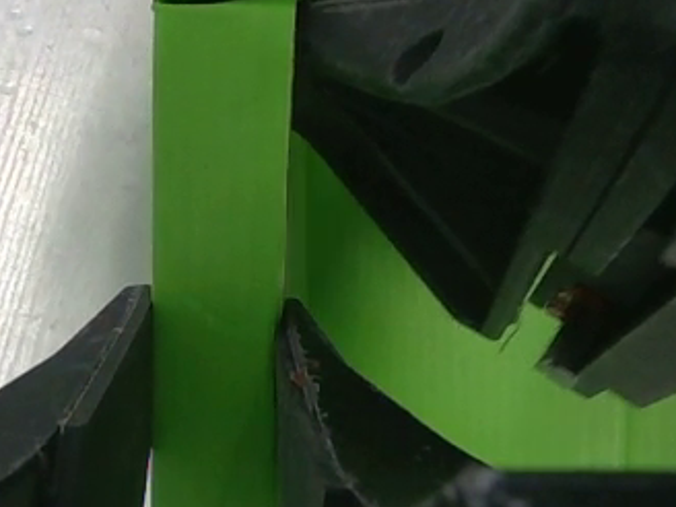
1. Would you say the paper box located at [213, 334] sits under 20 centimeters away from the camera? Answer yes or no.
Yes.
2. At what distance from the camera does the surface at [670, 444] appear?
21.5 centimeters.
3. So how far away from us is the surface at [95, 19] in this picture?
19.5 centimeters.
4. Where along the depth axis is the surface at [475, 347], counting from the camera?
20.7 centimeters.
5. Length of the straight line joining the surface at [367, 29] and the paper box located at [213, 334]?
5.3 centimeters.
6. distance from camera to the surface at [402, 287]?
19.8 centimeters.
